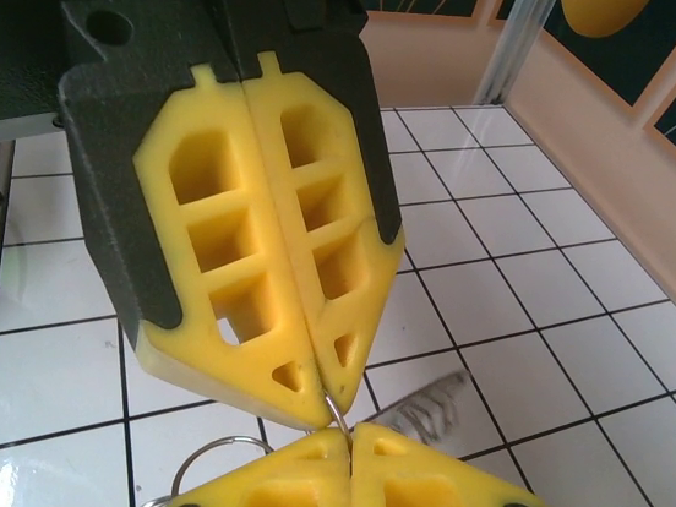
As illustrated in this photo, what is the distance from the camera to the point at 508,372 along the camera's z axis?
46.2 cm

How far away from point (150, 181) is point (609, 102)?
750 millimetres

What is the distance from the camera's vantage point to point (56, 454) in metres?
0.345

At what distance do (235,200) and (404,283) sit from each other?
0.447 m

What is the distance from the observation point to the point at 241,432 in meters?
0.378

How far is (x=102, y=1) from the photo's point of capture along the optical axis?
0.071m

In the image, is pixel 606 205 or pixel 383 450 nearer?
pixel 383 450

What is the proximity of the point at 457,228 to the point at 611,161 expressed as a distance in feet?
0.893

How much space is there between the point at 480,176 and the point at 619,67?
0.756ft

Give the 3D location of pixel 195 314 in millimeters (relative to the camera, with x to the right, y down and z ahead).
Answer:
(-22, 9, 74)

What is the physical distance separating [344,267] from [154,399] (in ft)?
1.132

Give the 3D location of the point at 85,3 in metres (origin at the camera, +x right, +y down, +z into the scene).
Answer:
(-0.036, -0.036, 0.071)

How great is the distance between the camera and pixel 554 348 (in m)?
0.491

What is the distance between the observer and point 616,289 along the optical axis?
1.856ft

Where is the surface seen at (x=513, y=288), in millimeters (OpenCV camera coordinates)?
(196, 39, 538)

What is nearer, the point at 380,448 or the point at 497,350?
the point at 380,448

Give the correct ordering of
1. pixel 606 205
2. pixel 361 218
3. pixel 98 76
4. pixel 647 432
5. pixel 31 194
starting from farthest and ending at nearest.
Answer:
pixel 606 205 > pixel 31 194 > pixel 647 432 > pixel 361 218 > pixel 98 76

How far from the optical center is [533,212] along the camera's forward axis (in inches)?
25.06

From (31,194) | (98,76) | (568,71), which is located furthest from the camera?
(568,71)

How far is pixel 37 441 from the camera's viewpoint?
348mm

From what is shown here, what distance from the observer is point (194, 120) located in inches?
2.93

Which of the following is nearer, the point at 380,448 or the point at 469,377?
the point at 380,448

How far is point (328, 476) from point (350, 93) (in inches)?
2.55
